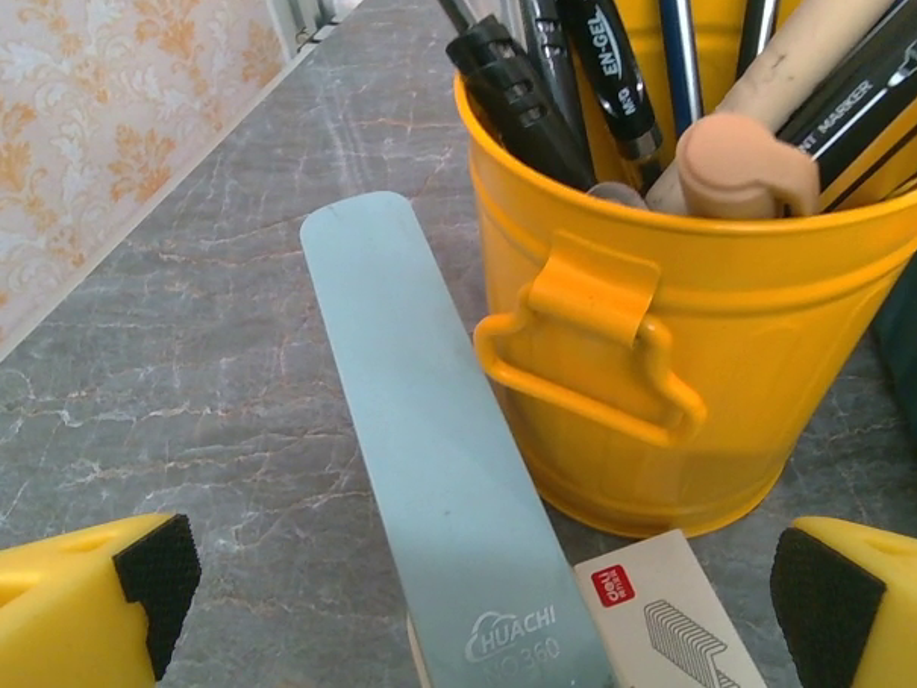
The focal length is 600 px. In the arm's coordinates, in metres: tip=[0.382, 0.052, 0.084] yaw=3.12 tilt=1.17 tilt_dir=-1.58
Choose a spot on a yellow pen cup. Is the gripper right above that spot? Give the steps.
Yellow pen cup: pixel (728, 355)
Going straight down, the gripper lands at: (492, 593)
Gap right in the picture ~ 0.042 m
Gap up in the picture ~ 0.027 m
Picture right, in the arm's axes = (cos(yaw), sin(yaw)) = (cos(3.12), sin(3.12)) = (-1.000, 0.022)
Picture up, in the arm's axes = (-sin(yaw), cos(yaw)) = (-0.022, -1.000)
Move = gap right * picture right + gap up * picture up = 0.042 * (-1.000, 0.022) + 0.027 * (-0.022, -1.000) = (-0.043, -0.026) m
Goal = tip + move = (0.382, 0.052) + (-0.043, -0.026) = (0.339, 0.026) m
Distance to move = sqrt((-0.043)**2 + (-0.026)**2) = 0.050 m
Lined up (within 0.02 m)? 0.050 >= 0.02, so no
